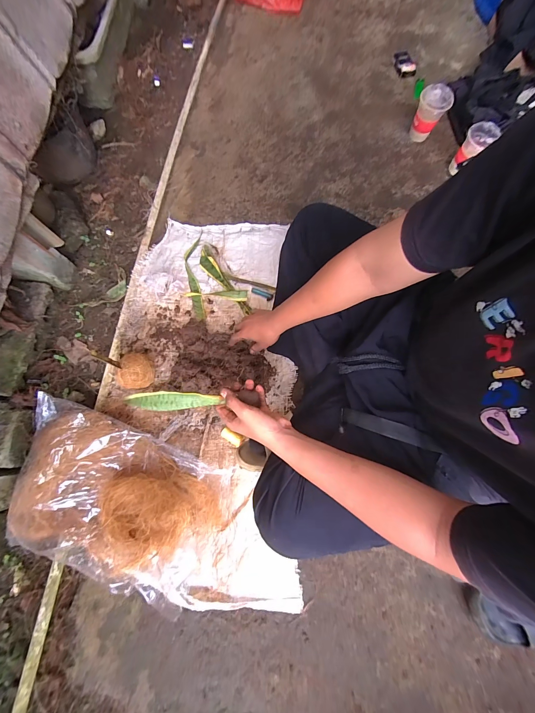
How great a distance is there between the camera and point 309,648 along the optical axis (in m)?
0.57

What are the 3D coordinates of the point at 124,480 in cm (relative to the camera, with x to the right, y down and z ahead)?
(-27.7, 24.1, 54.8)

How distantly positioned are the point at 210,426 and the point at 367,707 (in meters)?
0.63

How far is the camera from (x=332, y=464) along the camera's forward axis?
387mm

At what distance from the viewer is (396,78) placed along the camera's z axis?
1.03 meters

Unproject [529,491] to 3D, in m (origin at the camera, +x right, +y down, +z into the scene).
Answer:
(0.224, 0.115, 0.242)

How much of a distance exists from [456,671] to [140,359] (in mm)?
915

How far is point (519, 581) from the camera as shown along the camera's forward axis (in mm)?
232

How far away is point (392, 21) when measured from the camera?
45.12 inches

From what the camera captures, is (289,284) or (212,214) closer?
(289,284)

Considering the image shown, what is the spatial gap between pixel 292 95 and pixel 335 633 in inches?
60.84

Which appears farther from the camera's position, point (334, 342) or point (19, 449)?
point (19, 449)

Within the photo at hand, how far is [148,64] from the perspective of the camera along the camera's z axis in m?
0.94

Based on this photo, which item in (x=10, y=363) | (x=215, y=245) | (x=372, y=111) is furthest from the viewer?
(x=372, y=111)

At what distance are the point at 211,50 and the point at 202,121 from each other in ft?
1.20

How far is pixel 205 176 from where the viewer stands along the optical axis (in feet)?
2.88

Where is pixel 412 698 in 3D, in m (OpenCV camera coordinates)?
(0.282, 0.665, 0.550)

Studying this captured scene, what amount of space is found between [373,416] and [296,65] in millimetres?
1310

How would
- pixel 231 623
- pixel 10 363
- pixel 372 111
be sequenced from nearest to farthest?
pixel 231 623 → pixel 10 363 → pixel 372 111

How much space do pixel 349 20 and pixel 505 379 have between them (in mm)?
1602

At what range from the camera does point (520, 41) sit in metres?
0.91

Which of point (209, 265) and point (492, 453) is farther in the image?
point (209, 265)

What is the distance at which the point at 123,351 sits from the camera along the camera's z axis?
29.03 inches
